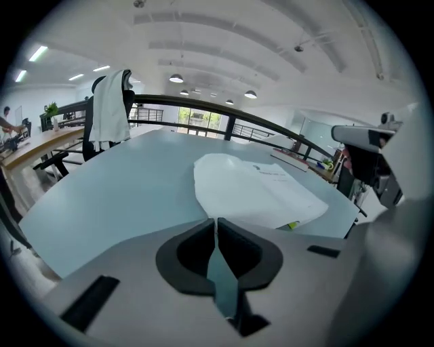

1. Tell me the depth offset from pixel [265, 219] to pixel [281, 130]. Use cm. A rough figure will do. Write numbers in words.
eighty-four centimetres
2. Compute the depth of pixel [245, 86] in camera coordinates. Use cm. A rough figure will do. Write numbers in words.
four hundred forty centimetres
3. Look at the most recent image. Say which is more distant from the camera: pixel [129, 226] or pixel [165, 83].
pixel [165, 83]
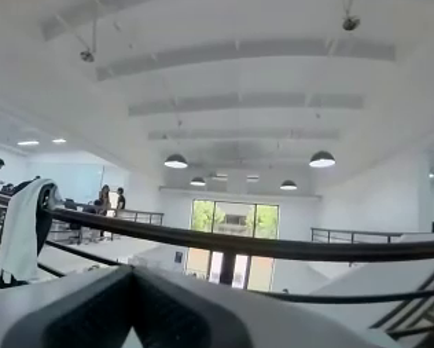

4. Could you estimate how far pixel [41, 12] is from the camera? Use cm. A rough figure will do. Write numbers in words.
one hundred seventy centimetres
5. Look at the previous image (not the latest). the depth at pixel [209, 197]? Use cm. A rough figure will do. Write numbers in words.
eighteen centimetres
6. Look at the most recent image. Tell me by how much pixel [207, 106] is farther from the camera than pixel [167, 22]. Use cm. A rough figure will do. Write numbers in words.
two hundred four centimetres
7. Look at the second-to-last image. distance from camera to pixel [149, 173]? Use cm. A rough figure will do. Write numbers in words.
twenty-two centimetres
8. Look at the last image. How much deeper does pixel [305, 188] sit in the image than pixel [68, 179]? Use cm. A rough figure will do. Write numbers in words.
two hundred twelve centimetres
